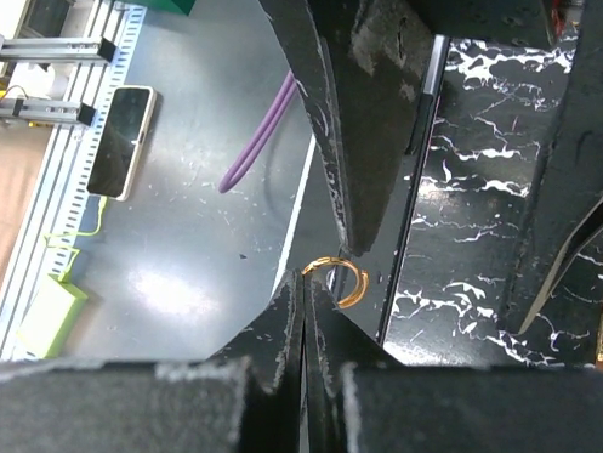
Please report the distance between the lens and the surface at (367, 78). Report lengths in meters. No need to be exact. I'd say 0.13 meters.
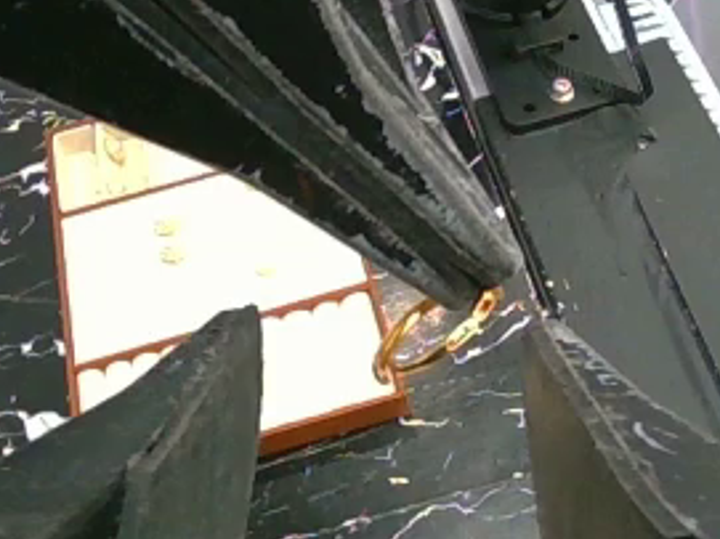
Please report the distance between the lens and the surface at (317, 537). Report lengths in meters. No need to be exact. I'd say 0.48 meters.
